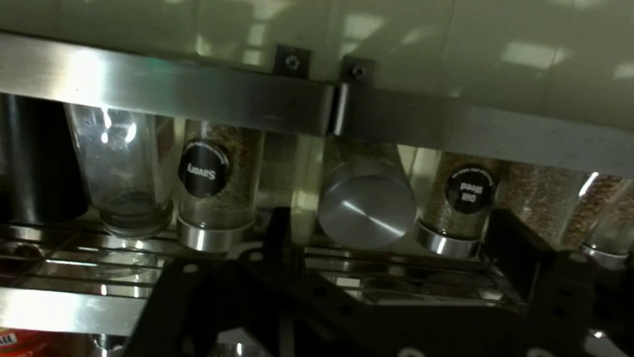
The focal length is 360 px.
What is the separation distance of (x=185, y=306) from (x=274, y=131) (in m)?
0.10

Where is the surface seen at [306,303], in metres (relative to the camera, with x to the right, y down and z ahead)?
(-0.003, 0.029, 0.087)

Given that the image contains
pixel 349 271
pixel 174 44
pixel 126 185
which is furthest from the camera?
pixel 349 271

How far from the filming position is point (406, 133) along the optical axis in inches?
6.88

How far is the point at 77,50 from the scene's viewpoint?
0.506 feet

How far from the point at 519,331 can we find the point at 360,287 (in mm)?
183

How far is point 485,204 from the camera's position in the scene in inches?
8.95

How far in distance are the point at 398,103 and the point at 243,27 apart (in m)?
0.12

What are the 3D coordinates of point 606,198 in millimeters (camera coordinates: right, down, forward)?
(176, 11, 223)

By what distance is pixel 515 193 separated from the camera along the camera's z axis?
0.22 metres

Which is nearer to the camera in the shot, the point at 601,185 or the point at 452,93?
the point at 601,185

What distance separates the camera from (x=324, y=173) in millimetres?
178

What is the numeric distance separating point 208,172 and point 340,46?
12.5 cm

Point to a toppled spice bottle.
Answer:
[366, 193]

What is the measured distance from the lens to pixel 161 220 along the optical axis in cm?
23.1

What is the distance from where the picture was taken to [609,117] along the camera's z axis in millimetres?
270

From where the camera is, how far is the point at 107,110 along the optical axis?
0.18 meters

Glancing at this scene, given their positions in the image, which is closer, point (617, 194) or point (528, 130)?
point (528, 130)
